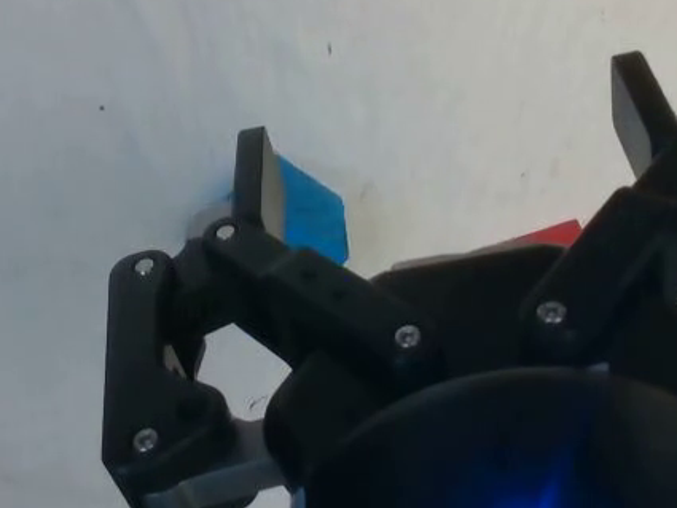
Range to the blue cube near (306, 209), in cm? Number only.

47.1

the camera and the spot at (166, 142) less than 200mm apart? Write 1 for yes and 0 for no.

0

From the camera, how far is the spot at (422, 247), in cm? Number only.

53.0

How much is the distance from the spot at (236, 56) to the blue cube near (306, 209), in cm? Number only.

8.0

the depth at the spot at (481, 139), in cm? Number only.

48.7

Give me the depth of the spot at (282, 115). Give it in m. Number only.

0.472

